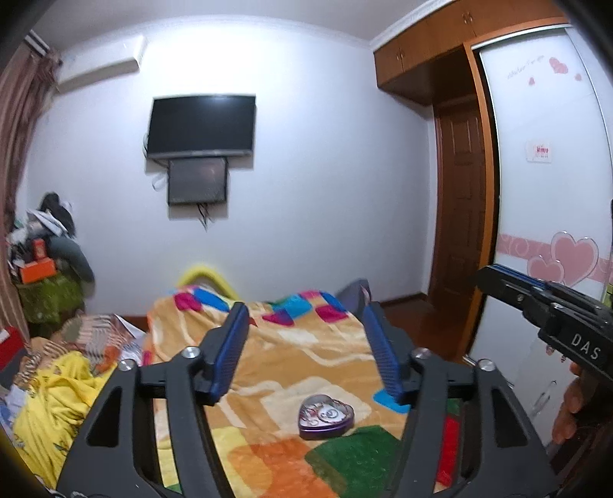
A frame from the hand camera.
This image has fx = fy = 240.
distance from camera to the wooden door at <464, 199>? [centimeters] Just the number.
170
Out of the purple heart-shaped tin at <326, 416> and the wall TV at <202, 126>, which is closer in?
purple heart-shaped tin
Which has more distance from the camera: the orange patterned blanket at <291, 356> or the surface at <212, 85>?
surface at <212, 85>
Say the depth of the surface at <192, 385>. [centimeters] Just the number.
7
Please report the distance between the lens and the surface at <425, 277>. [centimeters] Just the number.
221
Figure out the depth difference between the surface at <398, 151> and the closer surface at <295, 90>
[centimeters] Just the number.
39
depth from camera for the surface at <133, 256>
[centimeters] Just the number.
129
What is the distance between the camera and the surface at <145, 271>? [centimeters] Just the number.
134
